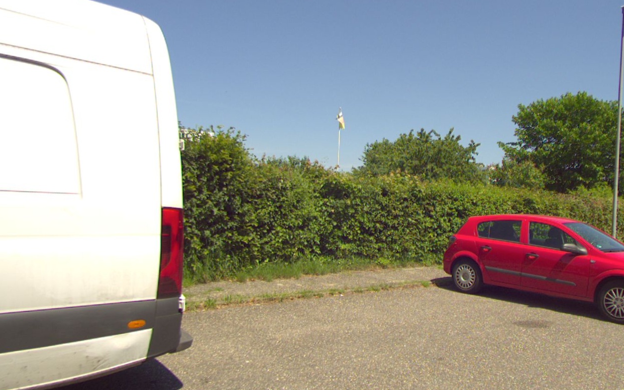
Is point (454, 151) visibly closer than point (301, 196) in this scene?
No

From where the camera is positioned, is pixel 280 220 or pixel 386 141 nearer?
pixel 280 220

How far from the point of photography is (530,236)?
804 centimetres

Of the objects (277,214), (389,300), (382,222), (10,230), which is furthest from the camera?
(382,222)

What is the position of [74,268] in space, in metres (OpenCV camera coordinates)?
(-1.37, 0.42, 2.98)

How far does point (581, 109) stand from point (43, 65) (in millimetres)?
36392

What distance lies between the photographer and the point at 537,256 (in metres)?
7.82

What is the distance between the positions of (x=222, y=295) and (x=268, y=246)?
2241 mm

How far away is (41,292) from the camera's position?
9.42ft

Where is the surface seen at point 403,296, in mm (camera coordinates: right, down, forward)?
(1534, 1625, 8160)

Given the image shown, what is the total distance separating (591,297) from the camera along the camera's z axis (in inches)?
280

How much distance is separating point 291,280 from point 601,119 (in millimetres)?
29499

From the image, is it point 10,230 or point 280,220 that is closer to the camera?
point 10,230

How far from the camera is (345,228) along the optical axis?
10.2 m

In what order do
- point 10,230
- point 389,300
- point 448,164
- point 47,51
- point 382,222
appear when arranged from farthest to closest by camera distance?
point 448,164, point 382,222, point 389,300, point 47,51, point 10,230

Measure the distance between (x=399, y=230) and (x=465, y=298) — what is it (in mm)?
3285

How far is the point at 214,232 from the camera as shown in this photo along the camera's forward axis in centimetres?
844

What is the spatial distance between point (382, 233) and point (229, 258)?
390 cm

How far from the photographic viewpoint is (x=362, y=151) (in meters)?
47.4

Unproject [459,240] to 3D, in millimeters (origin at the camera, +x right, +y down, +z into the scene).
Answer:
(2740, 815, 9012)

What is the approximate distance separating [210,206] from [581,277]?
5.84 m

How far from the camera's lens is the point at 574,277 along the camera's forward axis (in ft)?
24.0

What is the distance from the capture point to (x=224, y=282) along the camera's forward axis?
816cm
